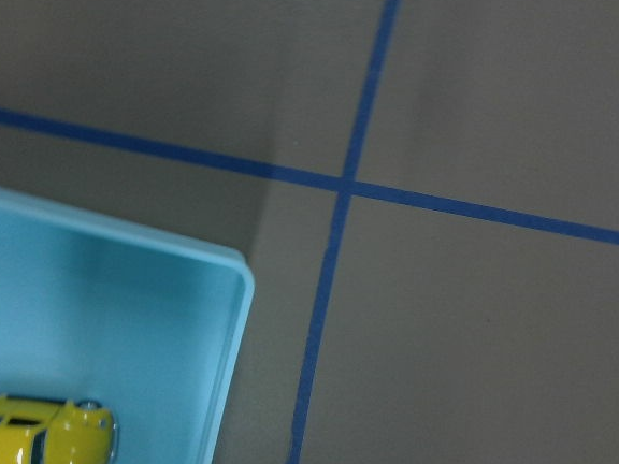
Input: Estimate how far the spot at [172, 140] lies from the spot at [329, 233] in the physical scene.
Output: Approximately 12.5 cm
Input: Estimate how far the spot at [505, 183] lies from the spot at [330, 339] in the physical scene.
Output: Approximately 16.5 cm
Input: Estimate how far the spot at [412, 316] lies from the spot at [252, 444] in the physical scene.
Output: Approximately 15.0 cm
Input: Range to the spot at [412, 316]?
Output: Approximately 35.3 cm
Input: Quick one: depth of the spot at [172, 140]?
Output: Approximately 33.8 cm
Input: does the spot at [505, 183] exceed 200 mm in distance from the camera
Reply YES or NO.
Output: YES
